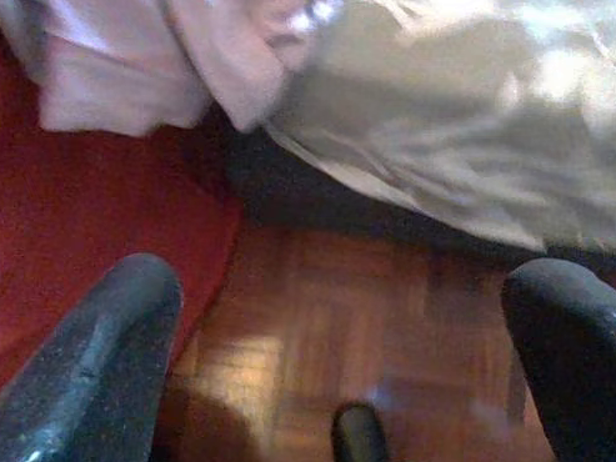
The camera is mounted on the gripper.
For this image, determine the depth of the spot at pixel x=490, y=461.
Somewhere near 632 mm.

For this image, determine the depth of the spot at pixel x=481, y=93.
Somewhere near 337 mm.

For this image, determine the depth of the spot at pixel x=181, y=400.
Somewhere near 644 mm.

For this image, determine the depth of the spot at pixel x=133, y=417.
Somewhere near 74 mm.

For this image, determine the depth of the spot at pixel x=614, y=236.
Somewhere near 486 mm.

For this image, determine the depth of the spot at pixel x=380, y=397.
Somewhere near 653 mm.

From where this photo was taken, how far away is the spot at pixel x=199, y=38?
The spot at pixel x=199, y=38 sits about 281 mm away.

